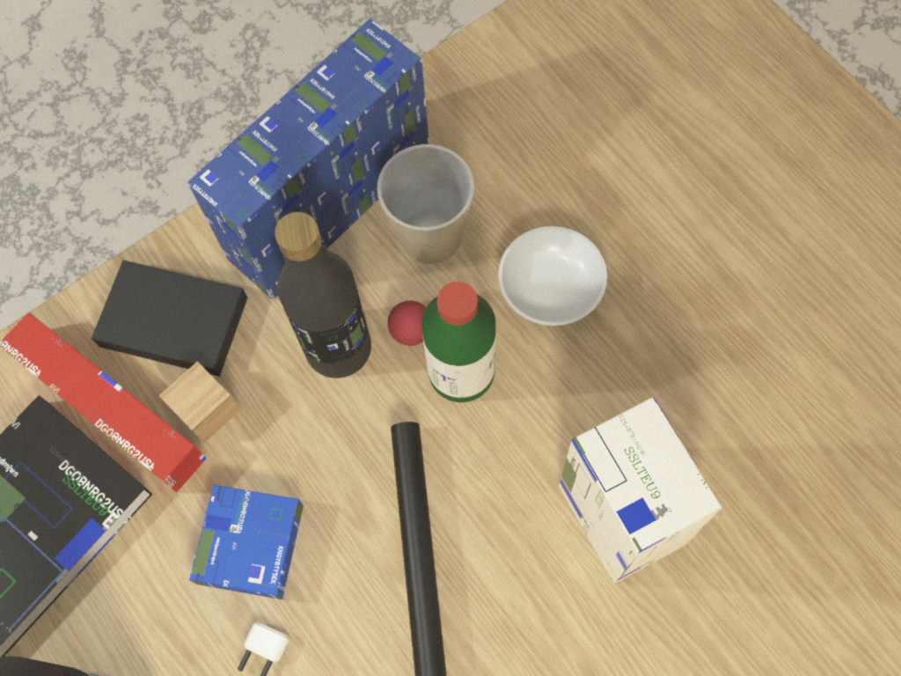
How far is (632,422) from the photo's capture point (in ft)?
2.591

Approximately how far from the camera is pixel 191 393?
36.30 inches

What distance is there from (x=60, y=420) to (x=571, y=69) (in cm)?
57.7

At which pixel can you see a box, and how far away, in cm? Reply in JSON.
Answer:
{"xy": [170, 317], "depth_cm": 96.8}

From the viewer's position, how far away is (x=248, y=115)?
1.775 m

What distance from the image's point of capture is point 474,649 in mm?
884

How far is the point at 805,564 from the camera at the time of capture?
2.952ft

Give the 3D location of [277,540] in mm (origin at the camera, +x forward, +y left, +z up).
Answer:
(892, 140, -164)

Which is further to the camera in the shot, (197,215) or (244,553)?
(197,215)

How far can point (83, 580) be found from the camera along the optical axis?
0.912 m

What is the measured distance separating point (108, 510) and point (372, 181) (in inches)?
14.34

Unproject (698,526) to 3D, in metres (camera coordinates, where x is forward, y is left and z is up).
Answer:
(0.810, -0.183, -0.139)

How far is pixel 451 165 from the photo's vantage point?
951mm

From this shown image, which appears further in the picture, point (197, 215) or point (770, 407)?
point (197, 215)

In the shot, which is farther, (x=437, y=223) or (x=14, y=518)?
(x=437, y=223)

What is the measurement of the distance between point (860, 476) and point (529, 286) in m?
0.326

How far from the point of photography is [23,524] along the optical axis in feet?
2.976

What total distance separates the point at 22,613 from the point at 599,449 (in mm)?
481
